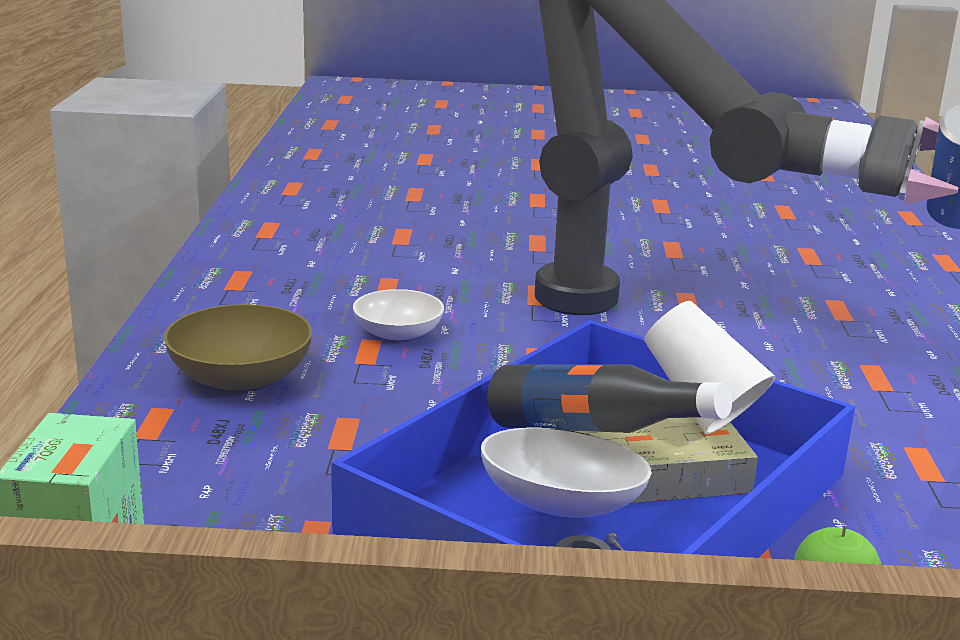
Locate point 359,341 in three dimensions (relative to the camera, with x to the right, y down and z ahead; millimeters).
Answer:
(-140, 25, 1457)

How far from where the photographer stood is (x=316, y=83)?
260.9 centimetres

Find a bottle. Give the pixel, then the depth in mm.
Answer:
(598, 398), 1084 mm

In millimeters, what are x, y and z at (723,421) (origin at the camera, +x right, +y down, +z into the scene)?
(234, 98, 1204)

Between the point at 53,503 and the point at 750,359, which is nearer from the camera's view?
the point at 53,503

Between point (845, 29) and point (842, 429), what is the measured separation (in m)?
1.63

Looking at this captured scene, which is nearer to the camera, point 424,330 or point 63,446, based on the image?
point 63,446

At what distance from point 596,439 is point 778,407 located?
218 mm

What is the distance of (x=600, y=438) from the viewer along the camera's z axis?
1125mm

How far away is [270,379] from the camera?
4.293 feet

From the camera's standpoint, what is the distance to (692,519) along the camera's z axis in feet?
3.70

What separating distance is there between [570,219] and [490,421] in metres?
0.38

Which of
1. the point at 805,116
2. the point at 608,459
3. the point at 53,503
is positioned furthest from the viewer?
the point at 805,116

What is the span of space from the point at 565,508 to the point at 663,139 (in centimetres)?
141.2

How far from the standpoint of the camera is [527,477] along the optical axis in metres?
1.10

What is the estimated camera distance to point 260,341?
1411 mm

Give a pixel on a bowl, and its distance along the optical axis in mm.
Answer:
(564, 469), 1121 mm

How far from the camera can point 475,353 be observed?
1438 mm

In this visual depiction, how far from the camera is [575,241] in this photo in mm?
1531
